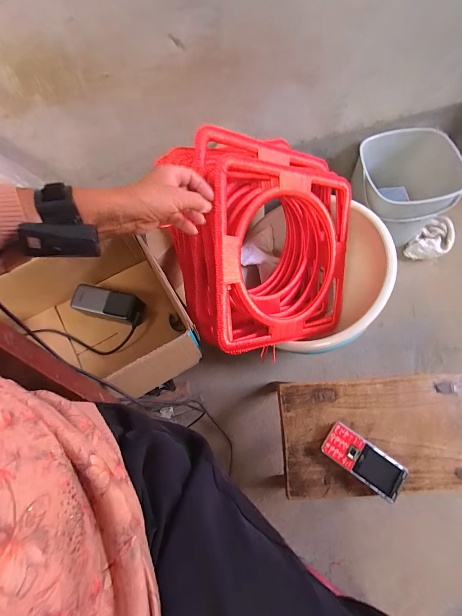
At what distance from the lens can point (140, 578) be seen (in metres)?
0.204

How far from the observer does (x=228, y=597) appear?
0.249 m

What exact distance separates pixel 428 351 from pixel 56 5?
105.5 centimetres

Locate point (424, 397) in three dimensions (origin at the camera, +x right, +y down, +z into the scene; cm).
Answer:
(32.9, 15.3, 47.1)

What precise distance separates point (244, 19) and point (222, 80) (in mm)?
89

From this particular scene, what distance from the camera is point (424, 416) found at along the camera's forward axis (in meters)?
0.460

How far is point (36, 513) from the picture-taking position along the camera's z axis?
157 mm

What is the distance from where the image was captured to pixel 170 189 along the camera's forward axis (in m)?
0.361

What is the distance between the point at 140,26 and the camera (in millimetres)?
470

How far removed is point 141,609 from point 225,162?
53.6 centimetres

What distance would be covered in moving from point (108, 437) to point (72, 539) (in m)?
0.125

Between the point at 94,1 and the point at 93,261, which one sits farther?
the point at 93,261

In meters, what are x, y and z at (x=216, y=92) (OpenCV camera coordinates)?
(-0.027, -0.416, 0.588)

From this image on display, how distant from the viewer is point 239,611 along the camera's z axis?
24.2 cm

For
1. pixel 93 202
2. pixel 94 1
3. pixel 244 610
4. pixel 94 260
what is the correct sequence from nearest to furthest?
pixel 244 610
pixel 93 202
pixel 94 1
pixel 94 260

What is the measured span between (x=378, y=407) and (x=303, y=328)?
0.221m

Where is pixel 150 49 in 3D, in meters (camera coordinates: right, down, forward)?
(-0.129, -0.417, 0.499)

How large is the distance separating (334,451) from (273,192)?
453mm

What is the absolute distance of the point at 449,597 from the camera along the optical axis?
23.36 inches

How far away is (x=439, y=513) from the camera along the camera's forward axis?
63.4 cm

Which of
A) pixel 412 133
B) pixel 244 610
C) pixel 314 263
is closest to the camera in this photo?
pixel 244 610

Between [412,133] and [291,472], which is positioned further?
[412,133]

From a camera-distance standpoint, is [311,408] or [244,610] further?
[311,408]
